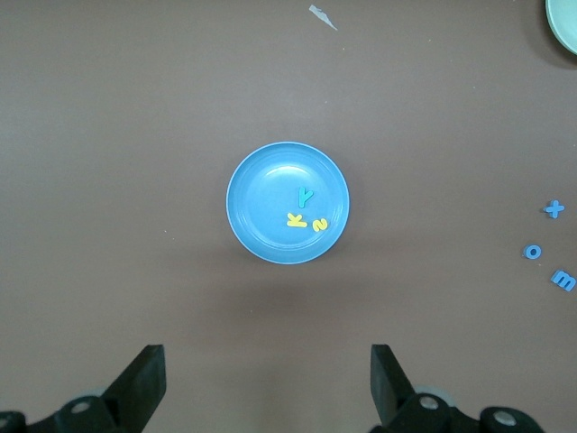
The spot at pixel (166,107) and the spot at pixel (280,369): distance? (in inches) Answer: Around 19.4 in
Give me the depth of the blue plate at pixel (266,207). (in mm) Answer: Around 578 mm
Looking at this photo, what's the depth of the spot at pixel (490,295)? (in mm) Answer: Around 607 mm
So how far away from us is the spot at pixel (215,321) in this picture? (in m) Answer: Around 0.619 m
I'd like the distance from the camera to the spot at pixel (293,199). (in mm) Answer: Around 577 mm
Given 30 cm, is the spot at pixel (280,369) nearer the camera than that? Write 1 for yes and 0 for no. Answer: 0
